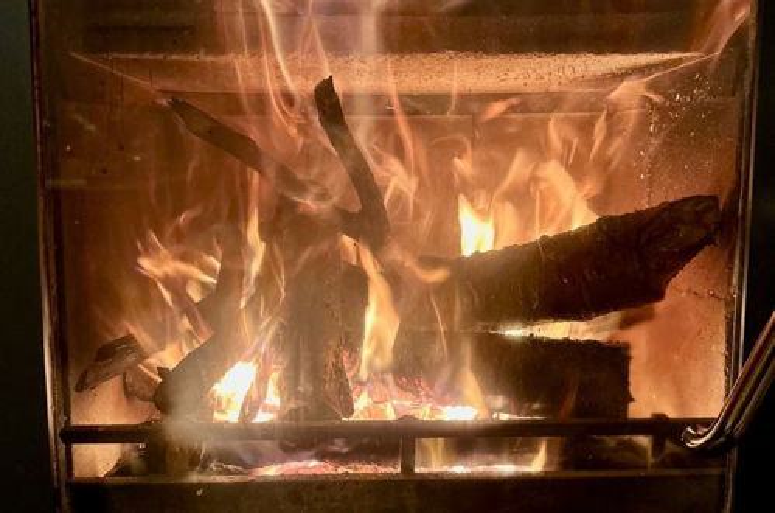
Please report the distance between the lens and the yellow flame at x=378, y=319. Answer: I'd say 0.658 m.
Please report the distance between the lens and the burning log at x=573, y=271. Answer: I'd say 0.627 m.
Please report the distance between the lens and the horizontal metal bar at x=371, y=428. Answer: I'd say 0.569 m.
